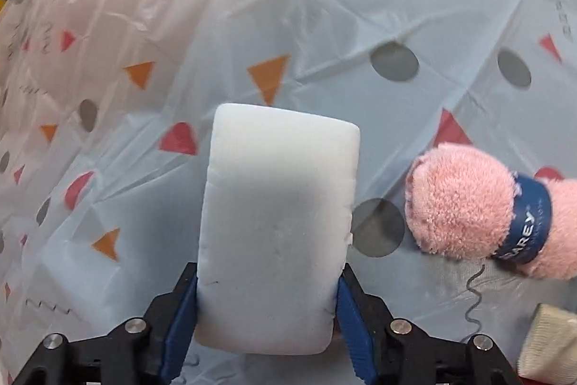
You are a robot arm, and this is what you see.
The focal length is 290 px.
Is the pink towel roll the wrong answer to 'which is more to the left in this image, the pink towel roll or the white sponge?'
yes
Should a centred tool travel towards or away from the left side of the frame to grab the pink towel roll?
away from
